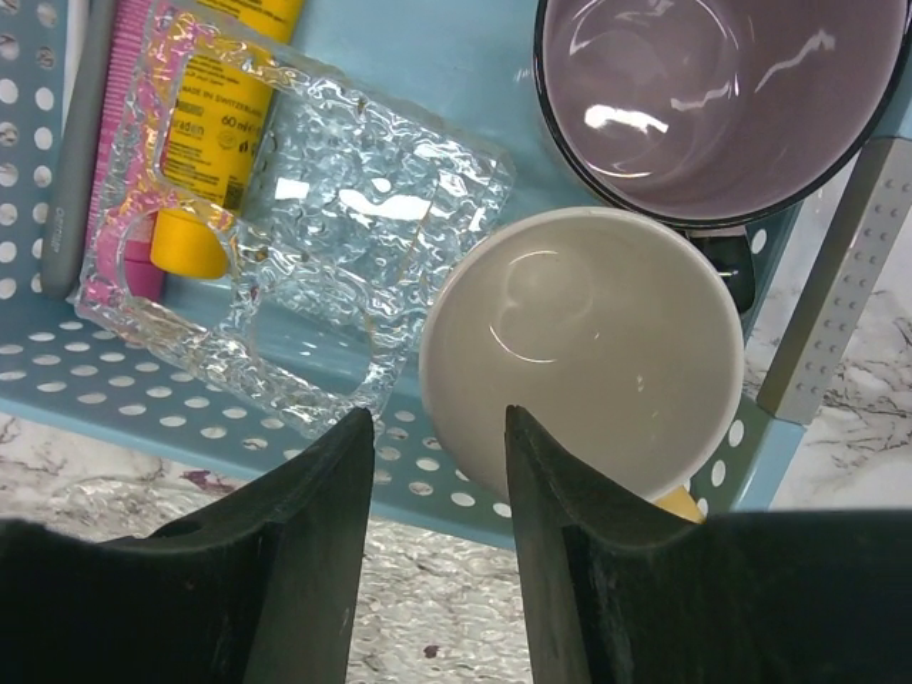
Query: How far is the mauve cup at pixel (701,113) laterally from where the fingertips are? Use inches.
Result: About 3.9in right, I think.
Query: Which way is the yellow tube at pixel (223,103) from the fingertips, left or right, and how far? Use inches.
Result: 3.1in left, approximately.
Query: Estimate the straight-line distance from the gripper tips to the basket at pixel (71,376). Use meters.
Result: The fingertips are 0.143m from the basket at pixel (71,376).
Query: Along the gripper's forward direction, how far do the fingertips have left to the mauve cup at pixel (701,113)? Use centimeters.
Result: 12.6cm or so.
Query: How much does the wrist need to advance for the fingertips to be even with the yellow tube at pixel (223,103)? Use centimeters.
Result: The yellow tube at pixel (223,103): 11.6cm.
